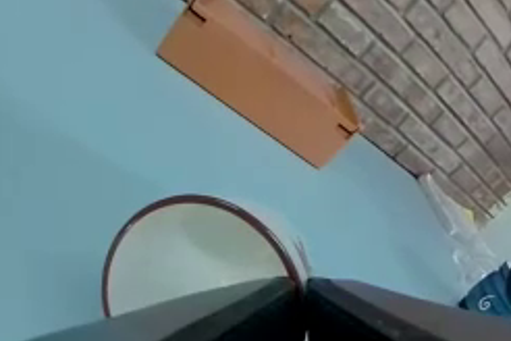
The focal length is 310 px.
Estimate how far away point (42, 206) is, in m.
0.14
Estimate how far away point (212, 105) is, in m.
0.33
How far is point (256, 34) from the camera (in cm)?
40.3
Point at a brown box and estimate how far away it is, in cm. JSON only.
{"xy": [214, 42], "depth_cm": 31.5}
